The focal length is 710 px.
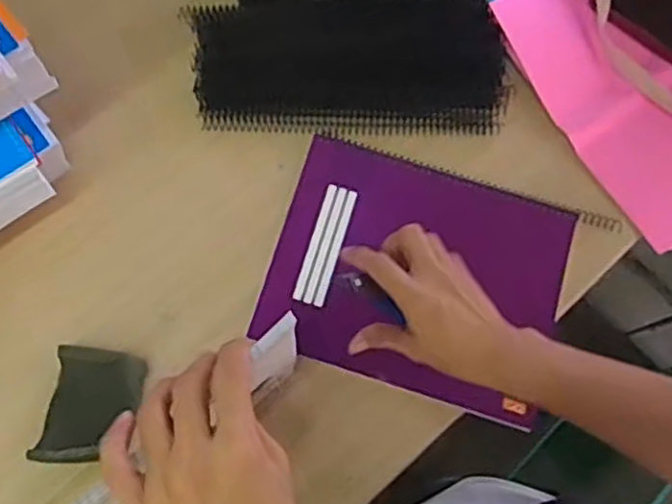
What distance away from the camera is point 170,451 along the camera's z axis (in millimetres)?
349

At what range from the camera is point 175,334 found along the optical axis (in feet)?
1.924

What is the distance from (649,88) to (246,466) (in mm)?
573

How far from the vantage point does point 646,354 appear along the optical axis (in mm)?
1480

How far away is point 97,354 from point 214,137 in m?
0.228

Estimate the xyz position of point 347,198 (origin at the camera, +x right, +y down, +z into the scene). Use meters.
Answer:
(0.008, -0.049, 0.647)

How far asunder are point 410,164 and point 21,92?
33.8 centimetres

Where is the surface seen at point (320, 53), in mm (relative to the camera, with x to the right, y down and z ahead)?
(-18, -199, 711)

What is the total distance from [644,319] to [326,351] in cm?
98.5

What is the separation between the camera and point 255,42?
0.697 metres

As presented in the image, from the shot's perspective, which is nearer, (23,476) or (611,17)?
(23,476)

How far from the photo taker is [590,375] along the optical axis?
492mm

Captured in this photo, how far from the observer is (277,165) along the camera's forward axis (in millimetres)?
662

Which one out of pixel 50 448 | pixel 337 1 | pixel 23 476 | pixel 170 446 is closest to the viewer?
pixel 170 446

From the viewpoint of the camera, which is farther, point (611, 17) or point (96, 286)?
point (611, 17)

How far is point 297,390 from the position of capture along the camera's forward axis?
58.8cm

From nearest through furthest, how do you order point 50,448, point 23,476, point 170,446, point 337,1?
1. point 170,446
2. point 50,448
3. point 23,476
4. point 337,1

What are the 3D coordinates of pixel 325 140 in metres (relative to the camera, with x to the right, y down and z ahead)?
(-0.011, -0.103, 0.657)

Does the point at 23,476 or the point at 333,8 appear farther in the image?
the point at 333,8

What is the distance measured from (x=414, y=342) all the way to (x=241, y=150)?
0.252 metres

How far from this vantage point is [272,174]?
662mm

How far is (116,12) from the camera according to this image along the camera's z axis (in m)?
0.785

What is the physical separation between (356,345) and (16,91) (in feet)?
1.035
